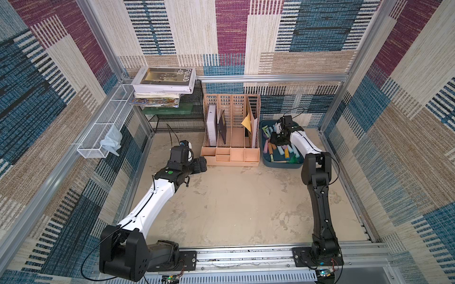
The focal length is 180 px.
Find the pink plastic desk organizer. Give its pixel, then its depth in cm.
(232, 124), 122.1 cm
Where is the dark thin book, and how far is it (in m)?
(222, 124), 1.141 m
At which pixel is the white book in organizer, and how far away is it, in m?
(212, 121), 0.984 m
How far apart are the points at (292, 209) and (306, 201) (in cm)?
8.8
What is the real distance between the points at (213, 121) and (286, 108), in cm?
50.0
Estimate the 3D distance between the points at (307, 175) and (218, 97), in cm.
66.3
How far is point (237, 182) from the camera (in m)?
0.961
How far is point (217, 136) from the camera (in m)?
1.081
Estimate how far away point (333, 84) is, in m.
1.025
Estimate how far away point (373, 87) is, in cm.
82.7
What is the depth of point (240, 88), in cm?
104.1
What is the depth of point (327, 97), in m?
1.090
